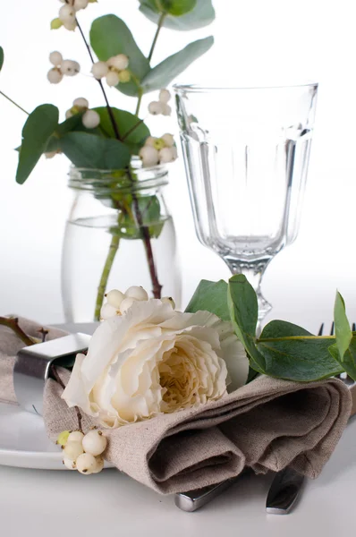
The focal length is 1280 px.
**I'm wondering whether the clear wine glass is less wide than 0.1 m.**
yes

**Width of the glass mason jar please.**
about 0.076 m

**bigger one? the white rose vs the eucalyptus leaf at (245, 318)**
the white rose

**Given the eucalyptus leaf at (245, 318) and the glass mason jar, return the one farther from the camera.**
the glass mason jar

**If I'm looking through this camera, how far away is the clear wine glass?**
about 0.788 m

